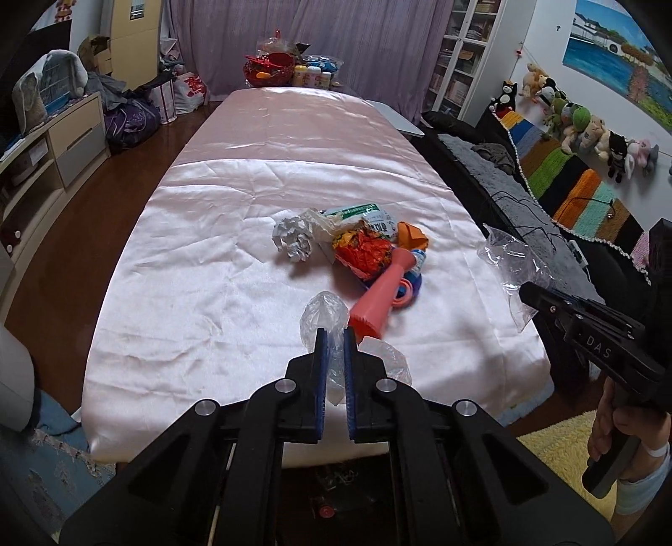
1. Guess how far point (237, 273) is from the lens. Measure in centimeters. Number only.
24.9
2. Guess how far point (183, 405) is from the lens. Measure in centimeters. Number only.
15.4
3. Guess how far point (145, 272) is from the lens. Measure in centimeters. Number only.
22.3
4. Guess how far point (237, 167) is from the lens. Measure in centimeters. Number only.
37.1
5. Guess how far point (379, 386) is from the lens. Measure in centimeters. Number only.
7.7
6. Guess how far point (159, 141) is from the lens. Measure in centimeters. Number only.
122.7
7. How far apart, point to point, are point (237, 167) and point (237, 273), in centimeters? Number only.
21.7
